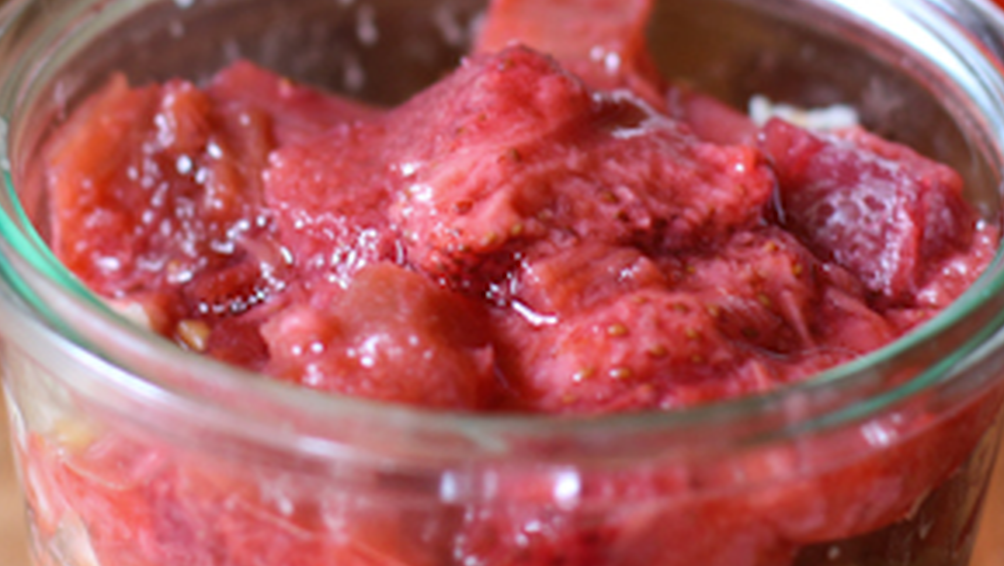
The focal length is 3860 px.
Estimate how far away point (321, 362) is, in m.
0.290
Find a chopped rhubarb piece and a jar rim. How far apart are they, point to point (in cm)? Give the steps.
Chopped rhubarb piece: pixel (578, 22), depth ≈ 32.8 cm
Jar rim: pixel (442, 435), depth ≈ 27.7 cm
Offset in the image plane ≈ 3.4 cm
Depth offset = 32.8 − 27.7 = 5.1 cm
Straight-line distance = √(offset in the image plane² + depth offset²) = √(3.4² + 5.1²) = 6.1 cm
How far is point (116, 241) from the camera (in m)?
0.310
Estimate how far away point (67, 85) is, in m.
0.328
